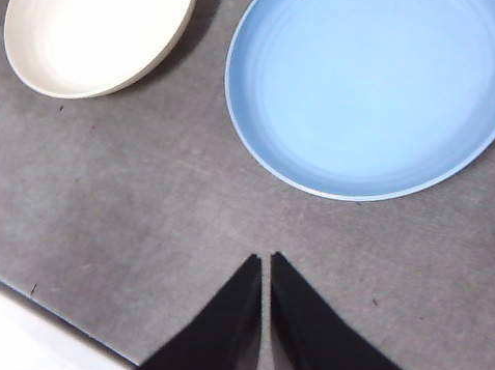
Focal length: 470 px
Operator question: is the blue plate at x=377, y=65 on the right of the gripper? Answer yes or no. yes
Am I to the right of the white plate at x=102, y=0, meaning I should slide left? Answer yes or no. yes
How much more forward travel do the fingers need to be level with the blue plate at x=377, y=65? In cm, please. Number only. 23.5
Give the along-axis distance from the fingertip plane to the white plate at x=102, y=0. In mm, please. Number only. 364
